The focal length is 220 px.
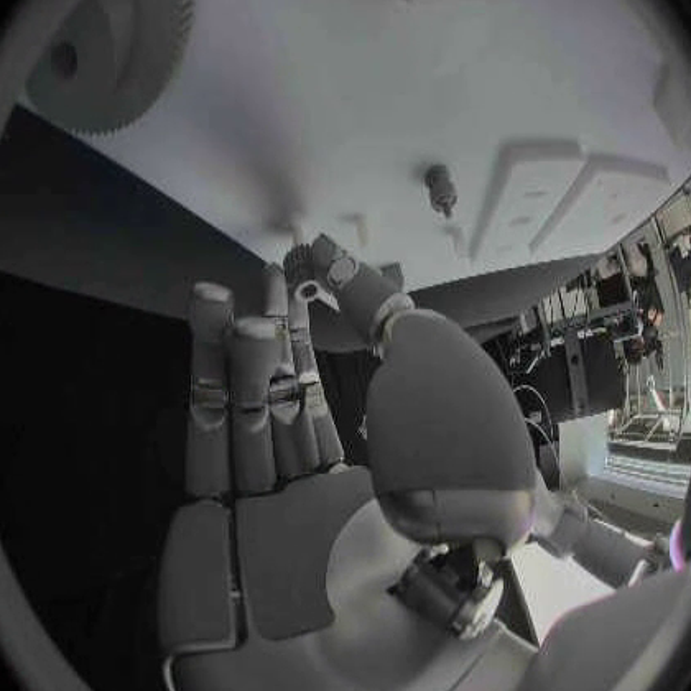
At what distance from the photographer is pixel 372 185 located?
0.339ft

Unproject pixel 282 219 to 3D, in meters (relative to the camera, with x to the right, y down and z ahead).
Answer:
(-0.037, -0.059, 0.119)

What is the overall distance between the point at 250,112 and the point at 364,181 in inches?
2.39

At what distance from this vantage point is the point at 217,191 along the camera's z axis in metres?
0.09

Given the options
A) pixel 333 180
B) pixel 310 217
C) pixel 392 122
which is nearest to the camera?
pixel 392 122

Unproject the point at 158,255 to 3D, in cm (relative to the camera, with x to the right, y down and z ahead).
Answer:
(-13.5, -5.1, 12.1)

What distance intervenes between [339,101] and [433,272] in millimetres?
185

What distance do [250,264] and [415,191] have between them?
12.9 centimetres

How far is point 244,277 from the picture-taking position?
0.603 feet

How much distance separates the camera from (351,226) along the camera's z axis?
0.13 meters

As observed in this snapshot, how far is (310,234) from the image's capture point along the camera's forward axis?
0.449 feet

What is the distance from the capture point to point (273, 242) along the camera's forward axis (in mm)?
138

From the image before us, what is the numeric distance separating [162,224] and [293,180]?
84 millimetres

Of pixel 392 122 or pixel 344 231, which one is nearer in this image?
pixel 392 122

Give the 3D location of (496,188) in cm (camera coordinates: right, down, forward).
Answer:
(8.7, -7.3, 9.9)

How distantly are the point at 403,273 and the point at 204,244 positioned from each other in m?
0.18

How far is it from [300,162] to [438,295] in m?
0.27

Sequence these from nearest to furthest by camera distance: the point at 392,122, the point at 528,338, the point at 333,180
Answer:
the point at 392,122 < the point at 333,180 < the point at 528,338

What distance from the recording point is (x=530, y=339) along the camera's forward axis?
0.98m

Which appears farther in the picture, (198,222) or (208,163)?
(198,222)

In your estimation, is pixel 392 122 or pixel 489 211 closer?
pixel 392 122

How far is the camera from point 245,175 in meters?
0.08

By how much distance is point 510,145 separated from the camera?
7.3 centimetres
